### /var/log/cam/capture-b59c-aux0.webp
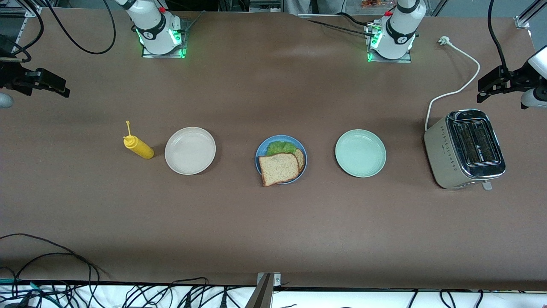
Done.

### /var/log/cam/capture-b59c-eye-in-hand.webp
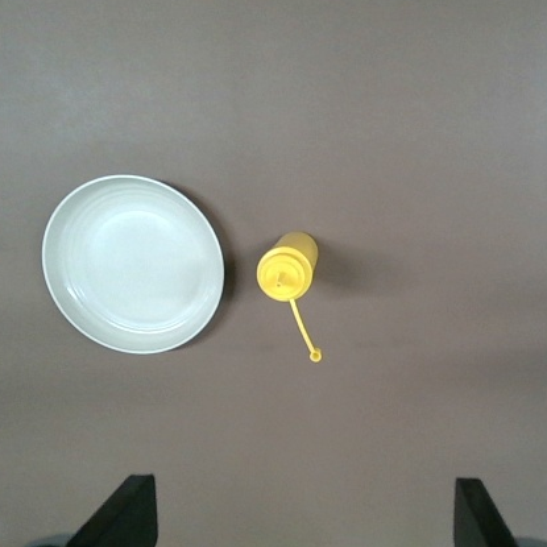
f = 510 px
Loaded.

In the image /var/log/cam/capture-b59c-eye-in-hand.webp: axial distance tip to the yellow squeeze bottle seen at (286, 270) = 0.271 meters.
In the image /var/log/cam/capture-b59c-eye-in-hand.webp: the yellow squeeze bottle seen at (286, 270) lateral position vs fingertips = Left by 0.034 meters.
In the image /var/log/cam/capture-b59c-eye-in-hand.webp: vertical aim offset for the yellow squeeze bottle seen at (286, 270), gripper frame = Up by 0.058 meters.
